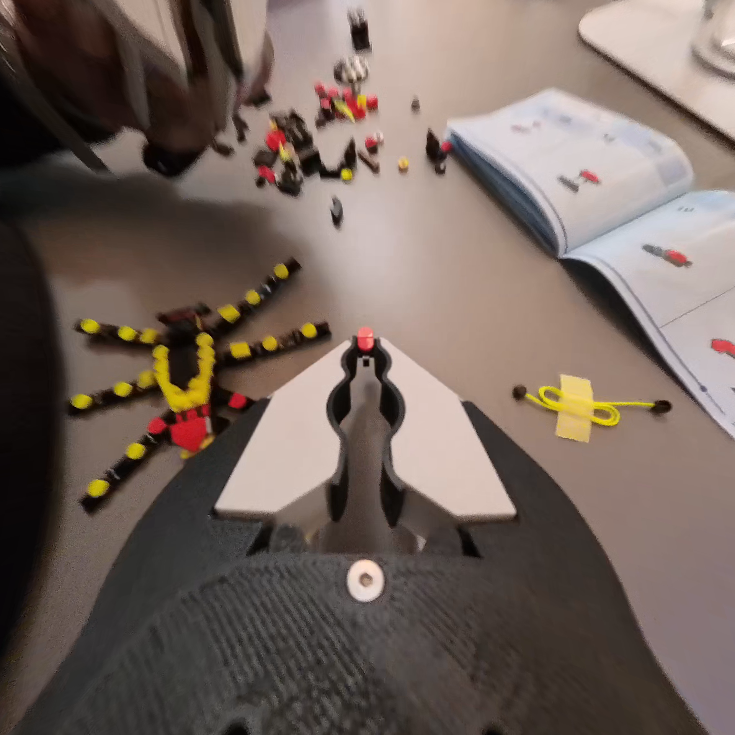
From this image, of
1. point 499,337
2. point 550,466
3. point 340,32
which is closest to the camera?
point 550,466

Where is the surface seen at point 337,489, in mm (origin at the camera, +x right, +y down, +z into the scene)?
(-7, 28, 71)

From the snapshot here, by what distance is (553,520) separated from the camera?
0.063m

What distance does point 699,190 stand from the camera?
0.670 ft

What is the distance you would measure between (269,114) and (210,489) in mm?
323

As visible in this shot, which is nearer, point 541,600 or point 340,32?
point 541,600

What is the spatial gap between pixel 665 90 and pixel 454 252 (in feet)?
0.712

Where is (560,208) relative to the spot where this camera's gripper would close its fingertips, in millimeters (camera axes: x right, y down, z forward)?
(117, -83, 35)

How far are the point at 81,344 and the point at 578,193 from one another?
1.078 ft

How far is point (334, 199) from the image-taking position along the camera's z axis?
8.52 inches

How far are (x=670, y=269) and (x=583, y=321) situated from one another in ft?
0.164

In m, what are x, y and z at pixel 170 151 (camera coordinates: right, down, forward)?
(-0.121, -0.133, 0.191)

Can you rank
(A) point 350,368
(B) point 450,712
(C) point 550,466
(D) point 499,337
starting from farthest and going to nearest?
1. (D) point 499,337
2. (C) point 550,466
3. (A) point 350,368
4. (B) point 450,712

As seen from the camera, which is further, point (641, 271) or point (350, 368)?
point (641, 271)

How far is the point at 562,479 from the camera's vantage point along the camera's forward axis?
0.496 ft

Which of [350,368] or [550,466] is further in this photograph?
[550,466]

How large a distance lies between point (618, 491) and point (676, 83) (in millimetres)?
313

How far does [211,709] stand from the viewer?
1.50 inches

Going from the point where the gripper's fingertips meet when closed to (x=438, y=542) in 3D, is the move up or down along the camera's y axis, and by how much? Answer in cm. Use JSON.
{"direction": "down", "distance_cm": 4.7}

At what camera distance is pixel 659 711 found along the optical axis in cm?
4.0

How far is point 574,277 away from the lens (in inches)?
7.46

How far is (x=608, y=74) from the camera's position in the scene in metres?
0.252

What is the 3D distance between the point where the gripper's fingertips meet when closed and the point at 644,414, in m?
0.147

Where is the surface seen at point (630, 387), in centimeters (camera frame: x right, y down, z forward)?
(13.9, 1.0, 16.4)

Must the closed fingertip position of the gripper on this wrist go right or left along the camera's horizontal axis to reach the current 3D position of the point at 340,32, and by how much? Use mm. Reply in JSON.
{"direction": "left", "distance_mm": 26}

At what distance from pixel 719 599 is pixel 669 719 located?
0.151 meters

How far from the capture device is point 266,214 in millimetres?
228
